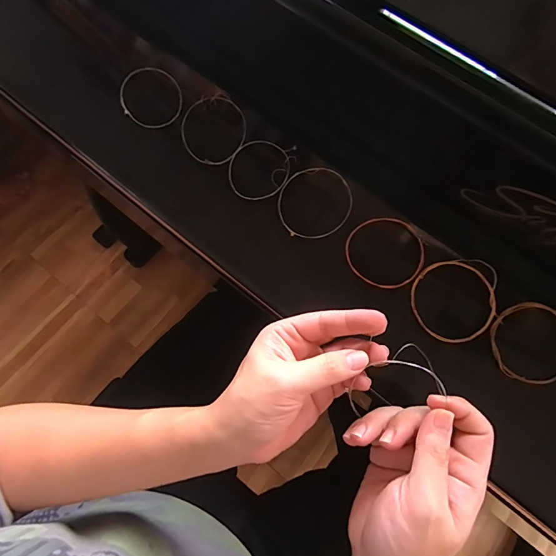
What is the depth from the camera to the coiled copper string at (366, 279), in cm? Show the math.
Edges: (344, 253), (425, 253)
Real size across the view ≈ 7.9 cm
Size in pixels = 425 − 344 = 81 px
Focal length ≈ 370 px
Distance from the camera = focal length × real size ÷ size in pixels = 370 × 7.9 ÷ 81 = 36.1 cm
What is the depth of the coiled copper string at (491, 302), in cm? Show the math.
Edges: (410, 301), (496, 301)
Real size across the view ≈ 8.0 cm
Size in pixels = 496 − 410 = 86 px
Distance from the camera = focal length × real size ÷ size in pixels = 370 × 8.0 ÷ 86 = 34.4 cm
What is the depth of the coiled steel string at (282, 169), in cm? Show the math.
Edges: (227, 170), (290, 170)
Real size across the view ≈ 6.5 cm
Size in pixels = 290 − 227 = 63 px
Distance from the camera = focal length × real size ÷ size in pixels = 370 × 6.5 ÷ 63 = 38.2 cm
